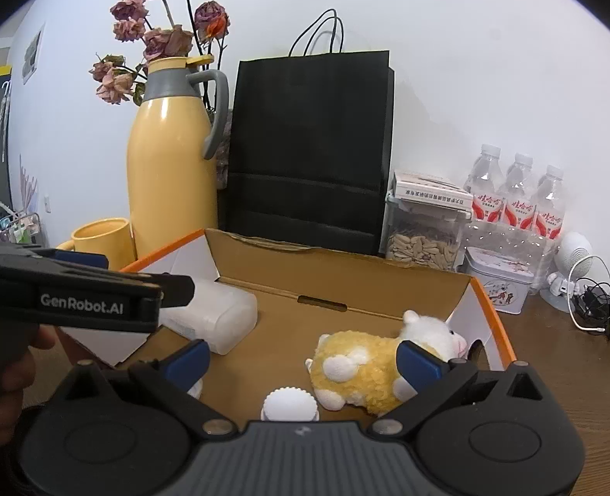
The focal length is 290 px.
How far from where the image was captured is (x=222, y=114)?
0.331 metres

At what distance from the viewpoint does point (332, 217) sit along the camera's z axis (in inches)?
16.35

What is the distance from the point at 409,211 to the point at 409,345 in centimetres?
25.8

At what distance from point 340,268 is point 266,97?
0.294 meters

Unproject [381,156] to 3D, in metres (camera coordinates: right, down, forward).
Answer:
(0.099, -0.122, 0.357)

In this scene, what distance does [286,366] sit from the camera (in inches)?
9.21

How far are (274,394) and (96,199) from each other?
100.6cm

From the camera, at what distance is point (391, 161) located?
46.5 cm

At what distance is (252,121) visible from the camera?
0.424 meters

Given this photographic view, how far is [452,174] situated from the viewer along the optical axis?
0.432 meters

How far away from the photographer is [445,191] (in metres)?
0.304

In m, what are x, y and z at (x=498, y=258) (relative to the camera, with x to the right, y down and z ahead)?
(0.281, 0.010, 0.351)

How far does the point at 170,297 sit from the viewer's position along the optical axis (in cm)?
14.0

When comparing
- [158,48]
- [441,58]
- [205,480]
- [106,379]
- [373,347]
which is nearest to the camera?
[205,480]

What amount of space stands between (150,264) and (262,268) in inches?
5.22

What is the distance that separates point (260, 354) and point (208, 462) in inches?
8.43

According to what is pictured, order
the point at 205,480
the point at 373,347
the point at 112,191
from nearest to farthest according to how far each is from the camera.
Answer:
the point at 205,480
the point at 373,347
the point at 112,191

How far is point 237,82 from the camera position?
0.413 m

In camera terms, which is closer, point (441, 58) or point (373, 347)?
point (373, 347)

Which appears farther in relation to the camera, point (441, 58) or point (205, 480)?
point (441, 58)

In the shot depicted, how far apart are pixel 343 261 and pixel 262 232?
0.200 m

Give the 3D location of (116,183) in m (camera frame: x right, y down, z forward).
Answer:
(-0.588, -0.216, 0.752)
